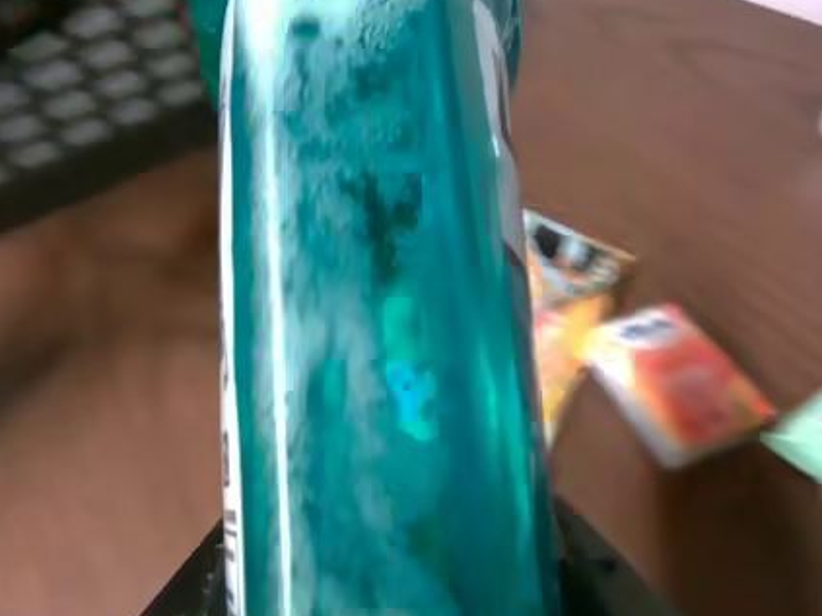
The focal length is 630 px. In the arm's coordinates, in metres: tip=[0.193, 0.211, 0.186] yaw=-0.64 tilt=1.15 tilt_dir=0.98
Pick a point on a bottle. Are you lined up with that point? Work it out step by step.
Bottle: at (377, 337)
Where the gripper would land, going straight down: (379, 565)
Error right in the image: about 0.004 m
Error up in the image: about 0.007 m
Image right, in the arm's axes = (cos(yaw), sin(yaw)) = (cos(-0.64), sin(-0.64)) = (0.802, -0.597)
Image up, in the arm's axes = (-sin(yaw), cos(yaw)) = (0.597, 0.802)
Move = error right * image right + error up * image up = 0.004 * (0.802, -0.597) + 0.007 * (0.597, 0.802) = (0.007, 0.003) m
Target = tip + move = (0.193, 0.211) + (0.007, 0.003) = (0.200, 0.214) m
Distance to move = sqrt(0.007^2 + 0.003^2) = 0.008 m
Lined up (within 0.02 m)? 0.008 < 0.02, so yes
